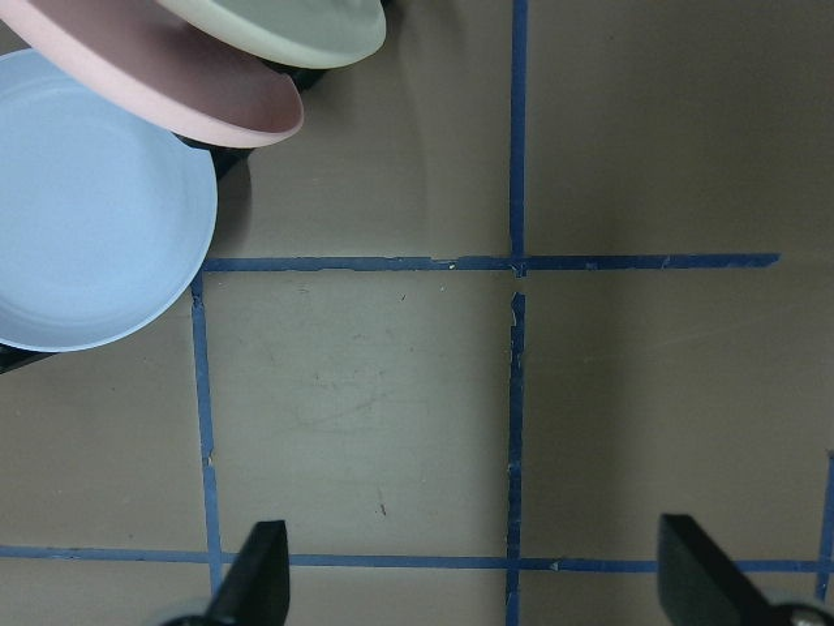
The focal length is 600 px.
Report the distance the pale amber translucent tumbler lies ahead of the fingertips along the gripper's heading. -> I can't find the pale amber translucent tumbler in this picture.
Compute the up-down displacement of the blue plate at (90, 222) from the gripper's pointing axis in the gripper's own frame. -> Shift 0.092 m up to line up.
